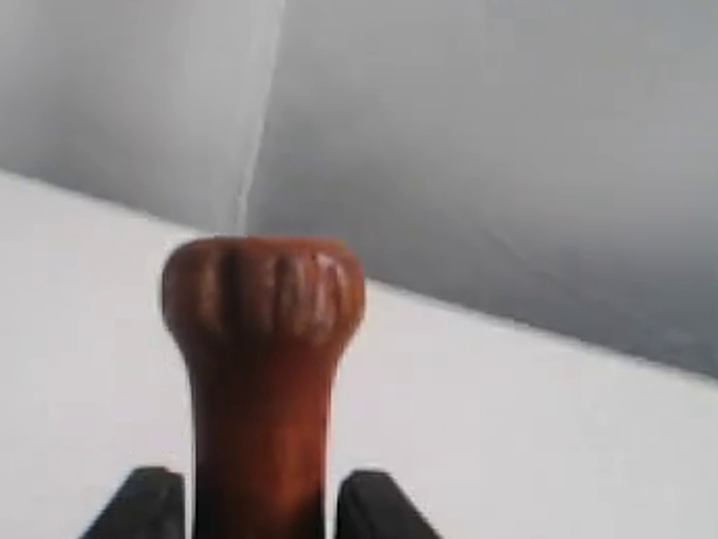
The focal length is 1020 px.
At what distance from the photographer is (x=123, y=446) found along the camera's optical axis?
1.572 feet

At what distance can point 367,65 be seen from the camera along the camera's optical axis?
646 millimetres

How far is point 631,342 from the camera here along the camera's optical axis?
681 millimetres

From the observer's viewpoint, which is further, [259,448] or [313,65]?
[313,65]

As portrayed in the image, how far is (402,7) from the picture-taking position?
0.624m

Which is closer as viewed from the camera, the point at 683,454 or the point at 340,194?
the point at 683,454

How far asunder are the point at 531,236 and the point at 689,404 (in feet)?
0.474

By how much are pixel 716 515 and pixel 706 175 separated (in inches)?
8.03

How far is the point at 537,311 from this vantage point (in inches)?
27.08

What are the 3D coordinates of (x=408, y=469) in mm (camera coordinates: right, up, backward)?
(24, -97, -498)

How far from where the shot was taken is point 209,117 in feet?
2.244

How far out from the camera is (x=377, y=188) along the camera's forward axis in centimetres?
67.9

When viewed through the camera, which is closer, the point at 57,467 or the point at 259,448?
the point at 259,448

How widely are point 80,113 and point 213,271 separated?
0.644 metres

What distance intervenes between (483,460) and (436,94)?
239mm

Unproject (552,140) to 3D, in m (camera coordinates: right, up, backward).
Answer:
(0.114, 0.076, -0.632)

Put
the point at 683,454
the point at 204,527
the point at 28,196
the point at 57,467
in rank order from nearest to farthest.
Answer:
the point at 204,527
the point at 57,467
the point at 683,454
the point at 28,196

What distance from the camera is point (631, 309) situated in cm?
66.9

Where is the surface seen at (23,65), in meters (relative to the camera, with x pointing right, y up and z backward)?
(-0.238, 0.145, -0.716)

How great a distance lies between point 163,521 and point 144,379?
0.433 metres

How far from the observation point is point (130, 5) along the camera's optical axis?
0.667 metres

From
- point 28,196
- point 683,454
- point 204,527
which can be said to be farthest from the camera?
point 28,196

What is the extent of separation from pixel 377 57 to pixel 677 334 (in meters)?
0.255
